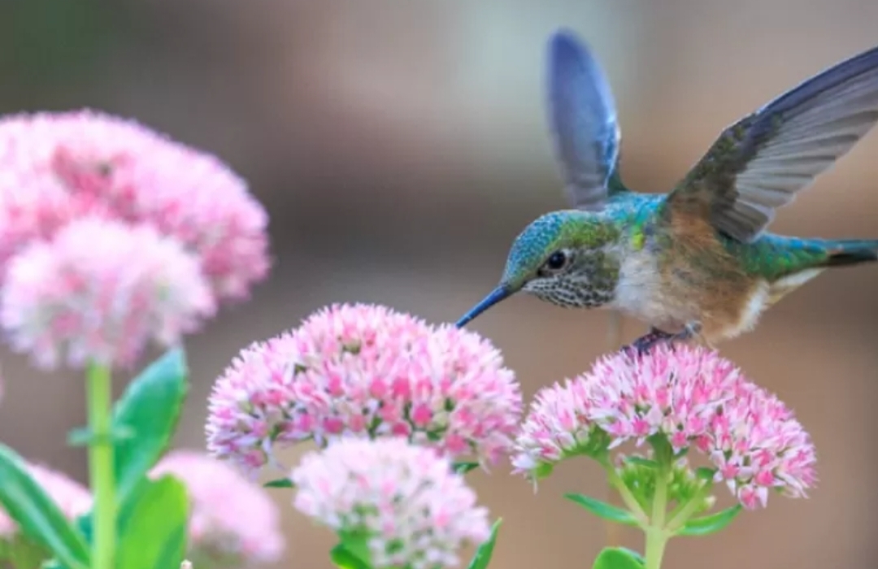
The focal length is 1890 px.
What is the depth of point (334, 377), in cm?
36.9
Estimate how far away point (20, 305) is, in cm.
32.1
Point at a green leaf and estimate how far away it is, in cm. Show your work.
Pixel: (145, 423)
Edges: (89, 539), (178, 348)
Apparent span = sqrt((178 - 89)**2 + (539 - 348)**2) = 211 px
Physical span ~ 3.9 cm
Distance from the camera = focal length * physical span / apparent span = 1890 * 3.9 / 211 = 34.9 cm
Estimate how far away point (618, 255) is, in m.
0.50
